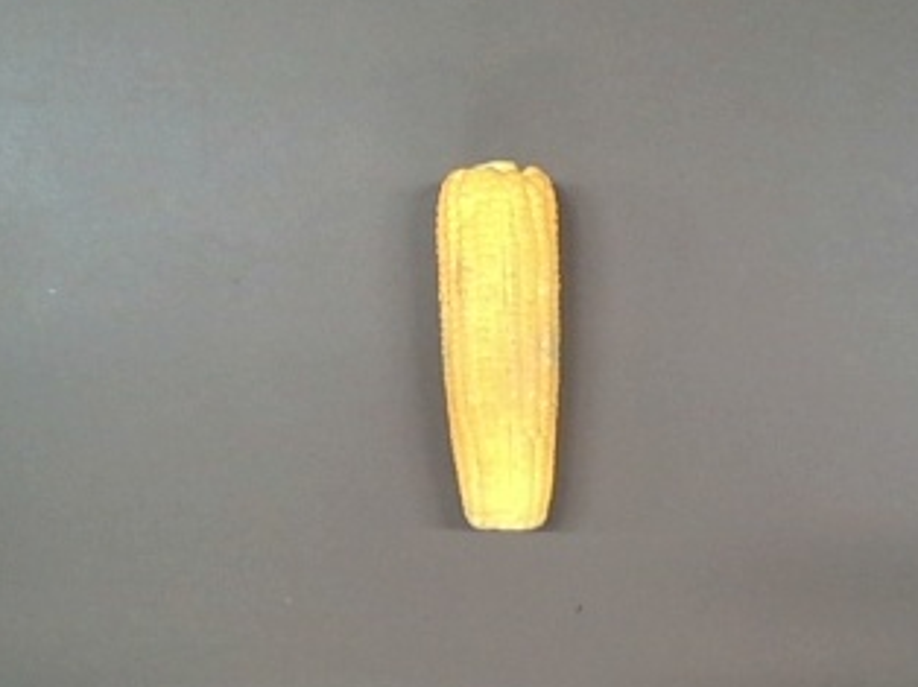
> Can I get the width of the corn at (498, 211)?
about 0.047 metres
